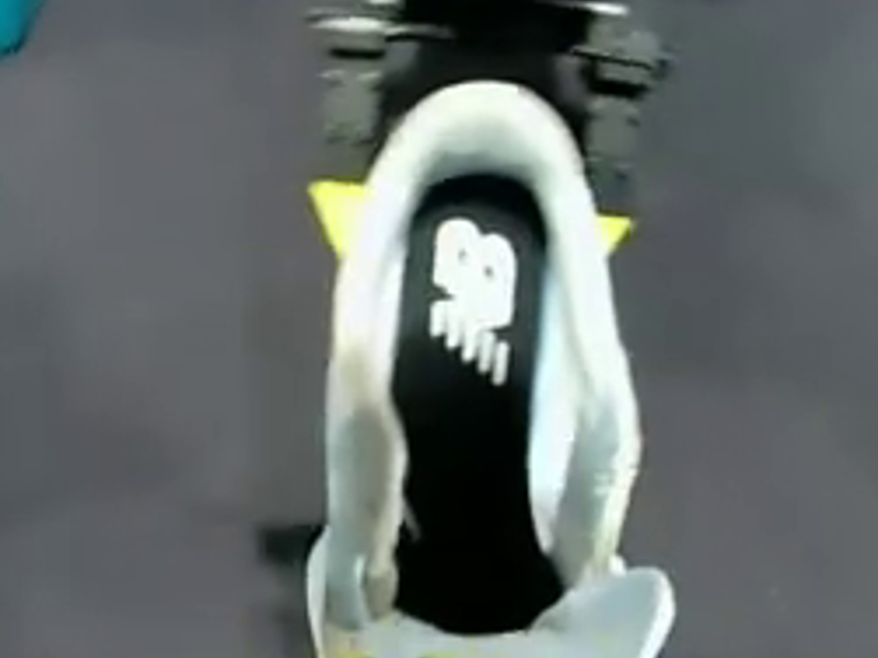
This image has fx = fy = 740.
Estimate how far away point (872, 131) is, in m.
0.33
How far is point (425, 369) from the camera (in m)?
0.28
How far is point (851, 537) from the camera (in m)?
0.30
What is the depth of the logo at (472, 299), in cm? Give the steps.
True size ≈ 5.3 cm
Opposite edges: (466, 362), (479, 227)
Size in the image = sqrt((479 - 466)^2 + (362 - 227)^2) = 136 px
Depth = focal length * true size / size in the image = 740 * 5.3 / 136 = 28.8 cm
